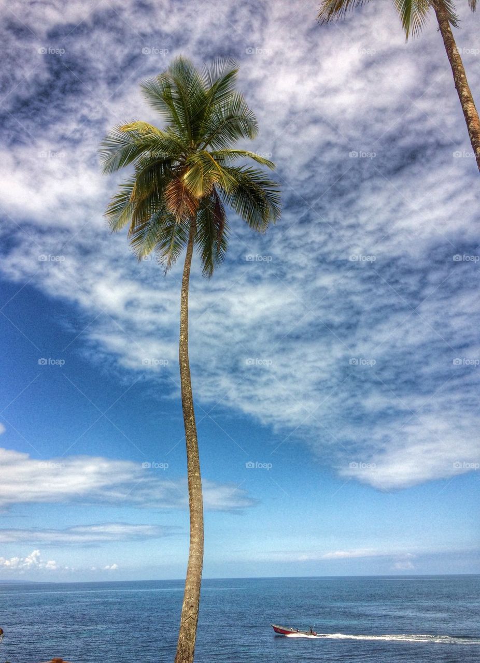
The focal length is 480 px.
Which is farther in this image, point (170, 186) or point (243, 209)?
point (243, 209)

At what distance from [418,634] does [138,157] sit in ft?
227

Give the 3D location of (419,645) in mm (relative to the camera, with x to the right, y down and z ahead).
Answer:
(20019, 35040, 53906)

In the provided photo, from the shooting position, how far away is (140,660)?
48.9 meters

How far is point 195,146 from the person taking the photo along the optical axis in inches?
595

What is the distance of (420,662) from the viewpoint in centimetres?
4547

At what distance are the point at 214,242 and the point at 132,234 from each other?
110 inches

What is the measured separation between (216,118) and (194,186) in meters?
3.60

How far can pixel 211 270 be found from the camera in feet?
55.6

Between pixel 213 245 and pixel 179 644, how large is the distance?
1164cm

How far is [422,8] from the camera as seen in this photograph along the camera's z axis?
12.6m

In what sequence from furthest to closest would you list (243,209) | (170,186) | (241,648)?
(241,648)
(243,209)
(170,186)

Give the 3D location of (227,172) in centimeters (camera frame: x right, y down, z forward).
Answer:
(-38, -492, 1497)

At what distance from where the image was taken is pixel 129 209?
15344mm

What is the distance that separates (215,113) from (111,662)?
175ft

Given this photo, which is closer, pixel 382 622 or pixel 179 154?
pixel 179 154

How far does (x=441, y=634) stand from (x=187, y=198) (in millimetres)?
70128

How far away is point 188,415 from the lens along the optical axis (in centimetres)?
1263

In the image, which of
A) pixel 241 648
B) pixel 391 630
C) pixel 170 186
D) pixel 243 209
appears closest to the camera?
pixel 170 186

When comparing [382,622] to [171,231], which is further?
[382,622]

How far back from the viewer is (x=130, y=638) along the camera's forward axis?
210 feet

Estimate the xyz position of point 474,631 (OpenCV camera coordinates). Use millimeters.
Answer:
(30864, 39545, 63781)

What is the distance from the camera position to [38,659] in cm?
4778
